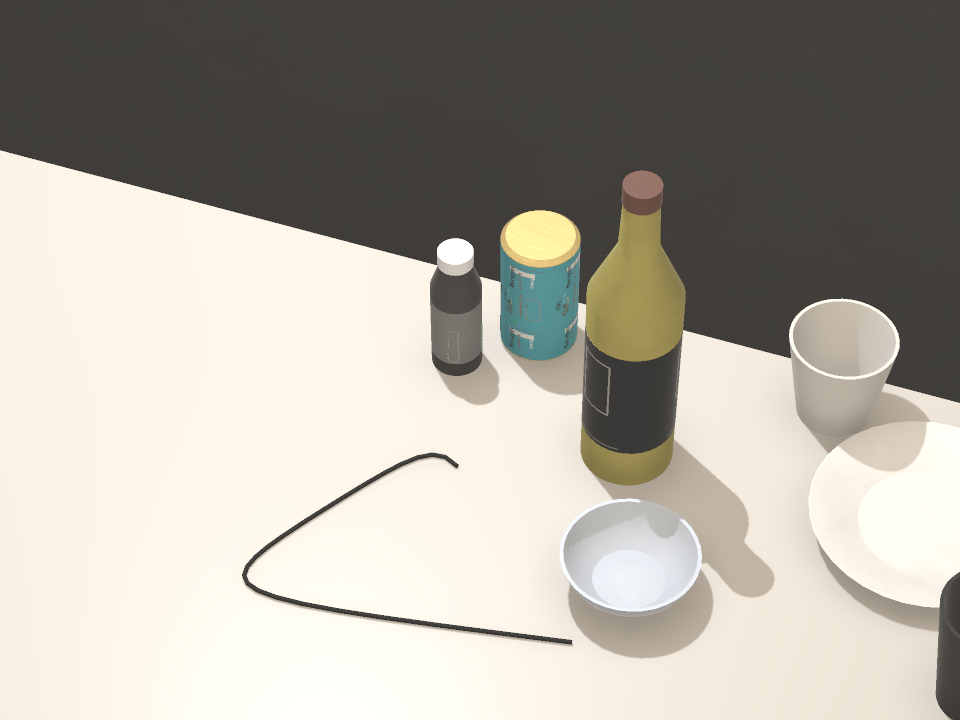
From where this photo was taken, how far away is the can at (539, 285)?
2.01 meters
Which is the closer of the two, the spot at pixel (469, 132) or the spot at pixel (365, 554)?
The spot at pixel (365, 554)
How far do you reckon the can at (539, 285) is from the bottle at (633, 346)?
0.17 meters
